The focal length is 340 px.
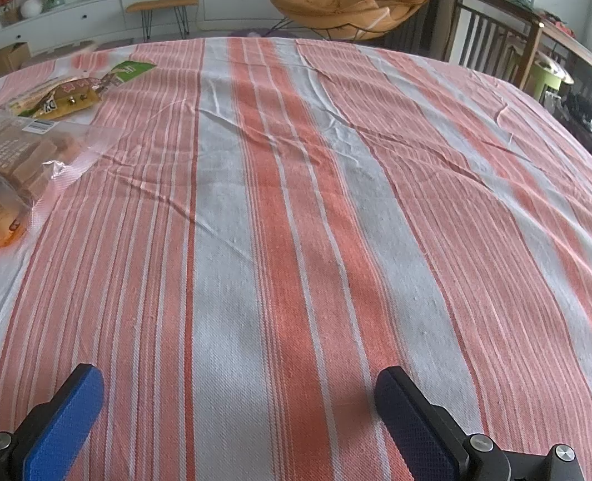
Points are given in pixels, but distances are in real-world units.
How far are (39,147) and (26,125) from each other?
1.10 inches

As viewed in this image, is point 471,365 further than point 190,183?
No

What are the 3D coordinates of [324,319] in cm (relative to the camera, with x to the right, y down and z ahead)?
(1.1, 2.8, 12.0)

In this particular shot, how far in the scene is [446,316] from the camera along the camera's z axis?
0.416ft

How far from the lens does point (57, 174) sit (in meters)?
0.144

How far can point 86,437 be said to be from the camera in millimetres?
78

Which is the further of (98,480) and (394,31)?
(394,31)

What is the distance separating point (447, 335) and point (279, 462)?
0.255 feet

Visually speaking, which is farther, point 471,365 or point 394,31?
point 394,31

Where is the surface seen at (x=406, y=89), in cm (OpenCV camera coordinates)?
(10.5, -13.8, 28.5)

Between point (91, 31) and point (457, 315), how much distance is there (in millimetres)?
2651

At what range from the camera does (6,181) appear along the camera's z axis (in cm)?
12.5

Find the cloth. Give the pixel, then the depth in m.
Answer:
(296,238), 0.144 m

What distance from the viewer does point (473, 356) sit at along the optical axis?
0.380 ft

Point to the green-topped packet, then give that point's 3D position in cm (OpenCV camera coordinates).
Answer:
[85,91], at (-15.2, -11.8, 20.7)

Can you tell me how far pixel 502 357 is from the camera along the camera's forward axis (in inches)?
4.60

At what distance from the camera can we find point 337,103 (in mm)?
238

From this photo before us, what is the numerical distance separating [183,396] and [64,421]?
39mm

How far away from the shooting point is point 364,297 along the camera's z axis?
0.421ft
